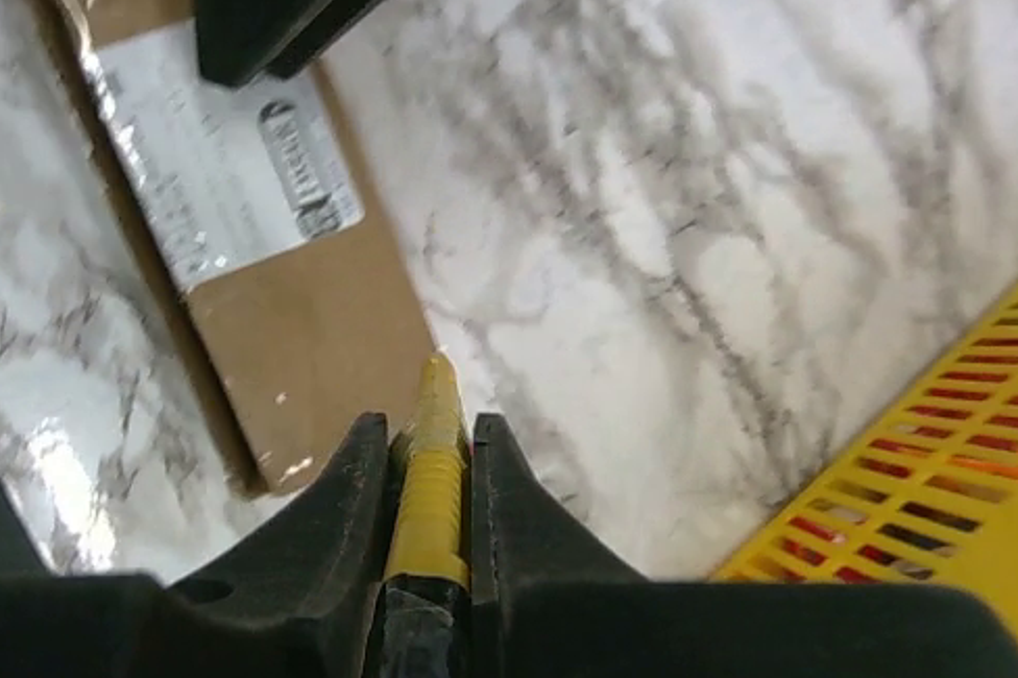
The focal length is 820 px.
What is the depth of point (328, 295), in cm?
27.2
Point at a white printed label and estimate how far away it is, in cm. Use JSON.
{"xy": [240, 176], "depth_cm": 25.9}
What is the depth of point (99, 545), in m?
0.32
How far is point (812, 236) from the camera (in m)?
0.42
